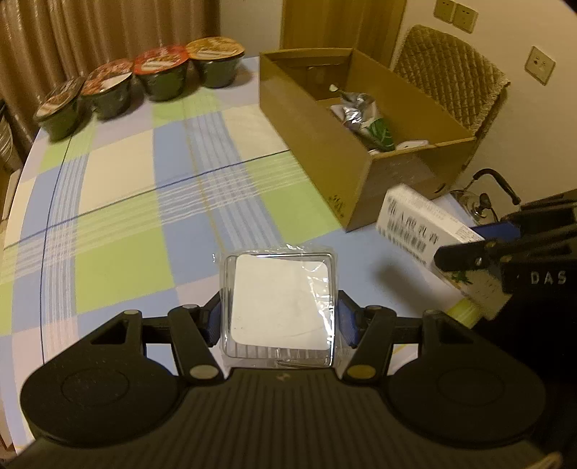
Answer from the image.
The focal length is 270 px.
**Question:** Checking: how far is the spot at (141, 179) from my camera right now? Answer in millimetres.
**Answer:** 389mm.

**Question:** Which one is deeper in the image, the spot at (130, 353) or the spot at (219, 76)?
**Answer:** The spot at (219, 76).

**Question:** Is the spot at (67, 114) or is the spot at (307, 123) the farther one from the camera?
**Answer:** The spot at (67, 114).

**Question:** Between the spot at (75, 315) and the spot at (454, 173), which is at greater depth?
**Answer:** The spot at (454, 173).

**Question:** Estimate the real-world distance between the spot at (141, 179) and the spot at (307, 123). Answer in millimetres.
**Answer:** 275mm.

